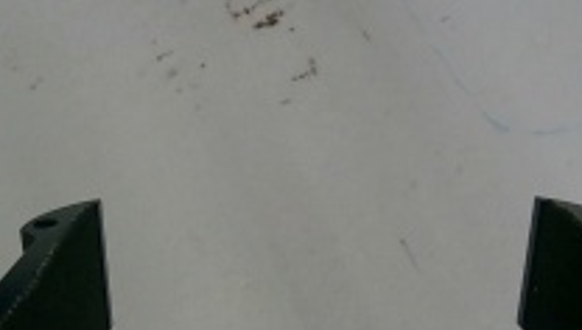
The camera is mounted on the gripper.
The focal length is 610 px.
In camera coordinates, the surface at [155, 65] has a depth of 11.8 in.
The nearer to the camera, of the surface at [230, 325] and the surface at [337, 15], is the surface at [230, 325].
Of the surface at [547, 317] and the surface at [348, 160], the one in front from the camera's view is the surface at [547, 317].
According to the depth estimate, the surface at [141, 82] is 11.7 in from the camera.
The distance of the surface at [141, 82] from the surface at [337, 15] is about 4.0 in.
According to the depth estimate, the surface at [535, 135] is 11.4 in from the camera.
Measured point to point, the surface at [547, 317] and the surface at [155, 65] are 9.3 in apart.
